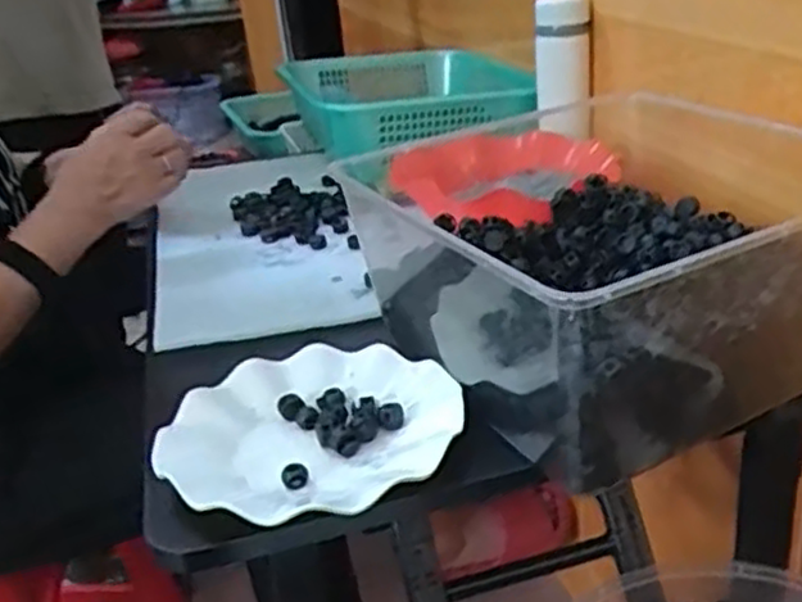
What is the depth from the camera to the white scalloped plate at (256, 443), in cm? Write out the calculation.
Edge pixels: (151, 459), (465, 414)
True span across the view ≈ 20.6 cm
Span in the image = sqrt((465 - 151)^2 + (459 - 414)^2) = 317 px
Focal length ≈ 870 px
Distance from the camera = focal length * true span / span in the image = 870 * 20.6 / 317 = 56.5 cm
